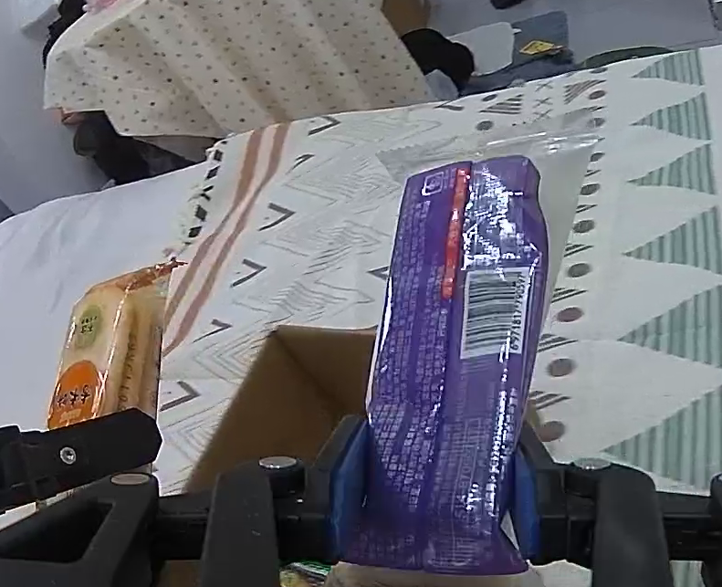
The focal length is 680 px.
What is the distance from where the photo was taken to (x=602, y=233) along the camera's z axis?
19.46 inches

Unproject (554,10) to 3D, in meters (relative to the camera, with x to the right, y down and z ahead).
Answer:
(0.561, -0.842, 1.842)

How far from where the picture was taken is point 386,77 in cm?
105.9

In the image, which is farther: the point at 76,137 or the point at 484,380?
the point at 76,137

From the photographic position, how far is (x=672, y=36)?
4.829ft

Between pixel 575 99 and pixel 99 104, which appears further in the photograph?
pixel 99 104

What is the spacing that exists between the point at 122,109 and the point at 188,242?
0.306m

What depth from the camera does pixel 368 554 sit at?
0.125 metres

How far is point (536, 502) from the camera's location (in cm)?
9.8

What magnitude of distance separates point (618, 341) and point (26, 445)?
1.190 ft

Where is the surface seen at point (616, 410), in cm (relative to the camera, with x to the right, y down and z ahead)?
(15.0, 7.1, 38.1)

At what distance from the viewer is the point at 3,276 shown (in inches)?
43.95

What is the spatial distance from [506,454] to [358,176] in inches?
25.30

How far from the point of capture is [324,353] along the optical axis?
1.376 ft

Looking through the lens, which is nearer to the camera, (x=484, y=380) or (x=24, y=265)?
(x=484, y=380)

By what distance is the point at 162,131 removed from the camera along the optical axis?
39.88 inches

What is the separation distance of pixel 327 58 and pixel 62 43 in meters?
0.487

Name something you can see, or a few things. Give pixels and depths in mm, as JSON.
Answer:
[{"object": "cloth-covered desk", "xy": [228, 15], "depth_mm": 904}, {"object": "cardboard box", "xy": [274, 390], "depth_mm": 426}]
